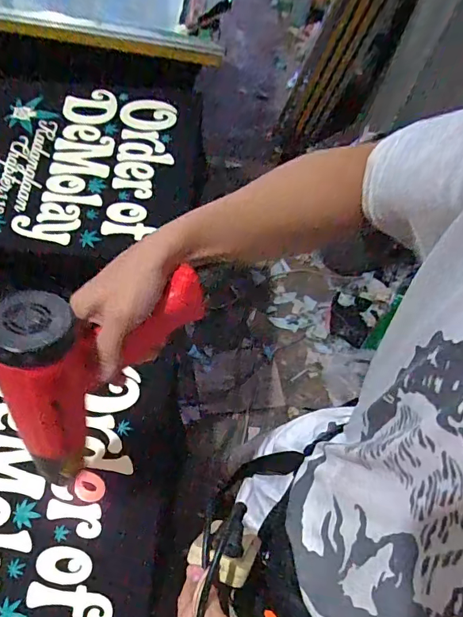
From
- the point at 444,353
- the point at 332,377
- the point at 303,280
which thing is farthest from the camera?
the point at 303,280

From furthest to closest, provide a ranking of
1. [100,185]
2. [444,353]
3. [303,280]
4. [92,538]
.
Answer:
[303,280]
[100,185]
[92,538]
[444,353]

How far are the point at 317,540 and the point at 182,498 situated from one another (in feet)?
0.659

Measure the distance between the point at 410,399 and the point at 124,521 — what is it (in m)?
0.363

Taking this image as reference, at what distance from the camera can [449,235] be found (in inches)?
12.97

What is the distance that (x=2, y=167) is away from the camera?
2.503 feet

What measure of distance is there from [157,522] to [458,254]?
0.421m

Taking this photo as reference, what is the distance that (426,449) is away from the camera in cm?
30.0

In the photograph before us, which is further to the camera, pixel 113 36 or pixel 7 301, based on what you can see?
pixel 113 36

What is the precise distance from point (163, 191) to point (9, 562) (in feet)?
1.999

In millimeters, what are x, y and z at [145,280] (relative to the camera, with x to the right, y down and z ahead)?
(-73, -21, 369)

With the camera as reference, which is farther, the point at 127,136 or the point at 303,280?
the point at 303,280

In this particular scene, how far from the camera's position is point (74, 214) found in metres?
0.732

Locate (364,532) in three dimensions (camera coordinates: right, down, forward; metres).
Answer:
(0.106, 0.181, 0.347)

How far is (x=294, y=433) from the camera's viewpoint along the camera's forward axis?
610 mm

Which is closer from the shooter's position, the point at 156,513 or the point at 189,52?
the point at 156,513

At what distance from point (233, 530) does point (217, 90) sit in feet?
2.789

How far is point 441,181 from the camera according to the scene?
1.152 ft

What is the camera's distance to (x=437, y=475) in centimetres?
29.3

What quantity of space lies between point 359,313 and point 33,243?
1.363m

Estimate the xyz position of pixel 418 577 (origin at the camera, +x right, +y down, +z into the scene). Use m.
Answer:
(0.117, 0.170, 0.271)

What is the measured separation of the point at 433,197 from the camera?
13.88 inches

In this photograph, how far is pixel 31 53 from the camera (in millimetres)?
894
